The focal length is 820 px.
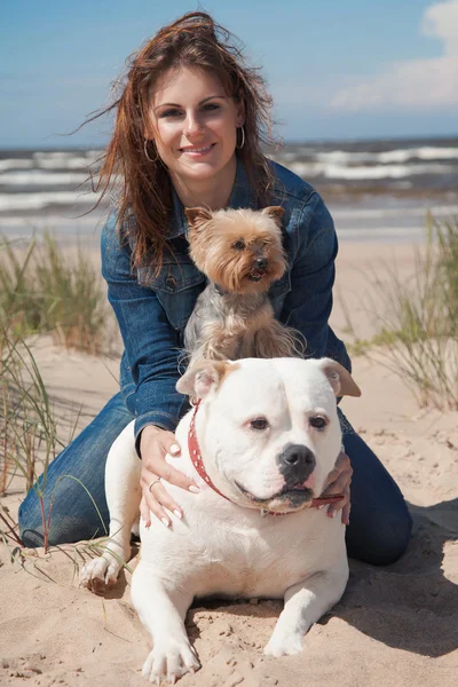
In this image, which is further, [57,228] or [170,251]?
[57,228]

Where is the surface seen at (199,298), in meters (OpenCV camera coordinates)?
(-0.13, -0.19, 3.50)

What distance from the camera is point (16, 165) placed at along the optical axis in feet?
97.3

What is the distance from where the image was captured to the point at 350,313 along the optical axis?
8125mm

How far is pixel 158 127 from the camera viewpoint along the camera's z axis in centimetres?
328

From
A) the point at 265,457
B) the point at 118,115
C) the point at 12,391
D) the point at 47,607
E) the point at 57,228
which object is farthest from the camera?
the point at 57,228

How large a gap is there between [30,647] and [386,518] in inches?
62.3

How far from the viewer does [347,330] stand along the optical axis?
6500 millimetres

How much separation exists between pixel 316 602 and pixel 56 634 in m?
0.86

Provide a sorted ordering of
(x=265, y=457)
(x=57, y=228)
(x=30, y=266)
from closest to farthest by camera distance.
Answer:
(x=265, y=457) → (x=30, y=266) → (x=57, y=228)

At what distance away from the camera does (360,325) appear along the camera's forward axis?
767 centimetres

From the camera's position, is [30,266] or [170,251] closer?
[170,251]

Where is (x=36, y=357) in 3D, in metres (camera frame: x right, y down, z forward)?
(-1.46, 0.11, 6.16)

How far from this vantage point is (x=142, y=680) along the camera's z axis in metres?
2.36

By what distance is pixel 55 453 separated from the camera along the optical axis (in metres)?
3.94

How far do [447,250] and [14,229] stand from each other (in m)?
11.6

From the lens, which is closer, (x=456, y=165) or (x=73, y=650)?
(x=73, y=650)

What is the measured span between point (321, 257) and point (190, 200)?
0.60m

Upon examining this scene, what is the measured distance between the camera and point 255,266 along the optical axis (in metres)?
3.32

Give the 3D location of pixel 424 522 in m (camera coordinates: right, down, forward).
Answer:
(0.89, 0.82, 3.72)

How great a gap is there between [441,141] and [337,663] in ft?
126

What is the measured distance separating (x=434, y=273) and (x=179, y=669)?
391 centimetres

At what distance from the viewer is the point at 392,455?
4.53 m
